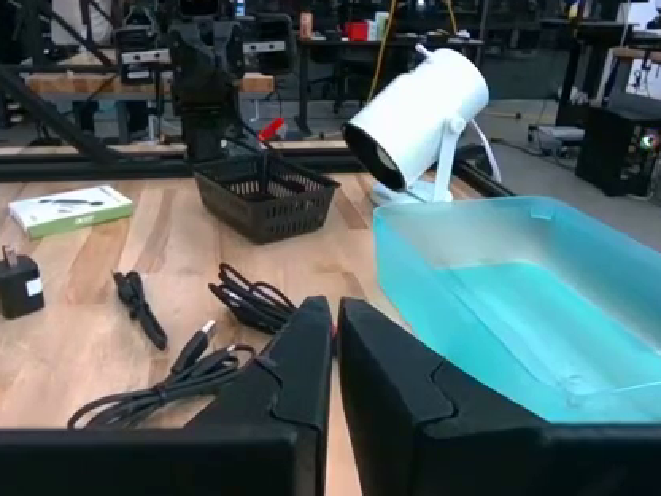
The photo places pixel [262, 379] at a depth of 70 millimetres.
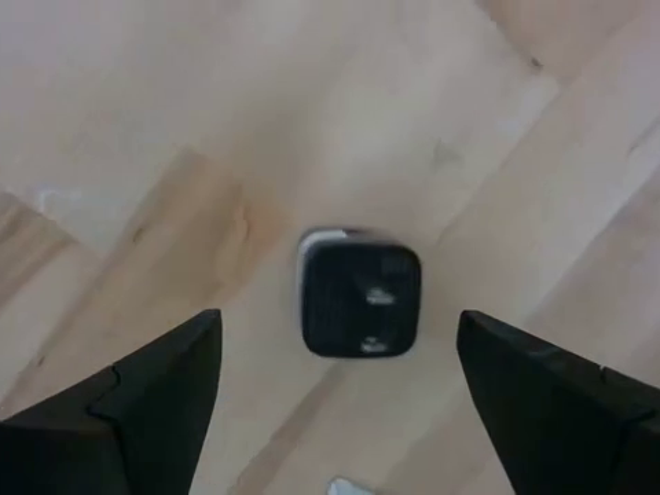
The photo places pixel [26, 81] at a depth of 161 millimetres.
